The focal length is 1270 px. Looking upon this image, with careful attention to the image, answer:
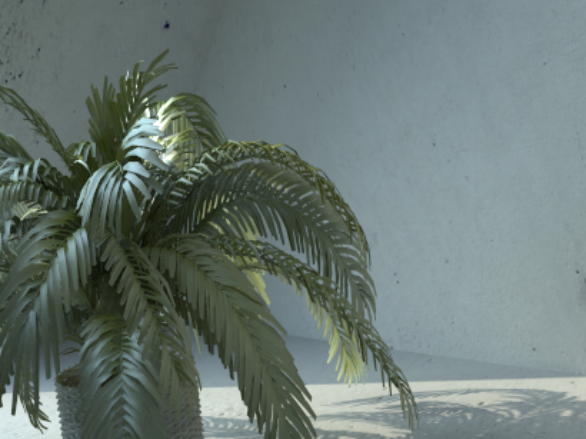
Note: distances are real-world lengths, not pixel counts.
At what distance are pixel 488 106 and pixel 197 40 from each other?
1.05 metres

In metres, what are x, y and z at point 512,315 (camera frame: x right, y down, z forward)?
(0.55, 0.24, 3.16)

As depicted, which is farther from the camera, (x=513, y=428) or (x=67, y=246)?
(x=513, y=428)

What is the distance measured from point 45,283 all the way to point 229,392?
119cm

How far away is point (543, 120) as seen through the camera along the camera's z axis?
2.96 metres

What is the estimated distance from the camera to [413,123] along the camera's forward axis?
3.27 meters

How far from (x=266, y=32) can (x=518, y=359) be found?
1181 millimetres

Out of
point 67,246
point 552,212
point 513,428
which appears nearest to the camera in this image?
point 67,246

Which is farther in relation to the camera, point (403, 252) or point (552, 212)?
point (403, 252)

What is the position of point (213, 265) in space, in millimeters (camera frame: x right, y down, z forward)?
(-140, 80, 2318)

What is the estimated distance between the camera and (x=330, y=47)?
3444 mm

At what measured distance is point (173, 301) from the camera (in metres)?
2.23

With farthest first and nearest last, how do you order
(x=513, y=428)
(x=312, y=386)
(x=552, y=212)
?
1. (x=312, y=386)
2. (x=552, y=212)
3. (x=513, y=428)

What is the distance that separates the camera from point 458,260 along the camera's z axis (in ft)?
10.7

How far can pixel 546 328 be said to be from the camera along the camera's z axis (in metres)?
3.09

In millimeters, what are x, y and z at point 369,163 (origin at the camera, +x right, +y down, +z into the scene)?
(206, -150, 3423)

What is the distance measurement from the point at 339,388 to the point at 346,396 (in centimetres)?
8

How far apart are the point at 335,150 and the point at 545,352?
83 cm

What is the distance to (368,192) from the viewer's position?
136 inches

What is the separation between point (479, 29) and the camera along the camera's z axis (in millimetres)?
3049

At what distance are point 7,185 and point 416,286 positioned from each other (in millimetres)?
1369

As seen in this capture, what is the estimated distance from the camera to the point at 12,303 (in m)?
2.18
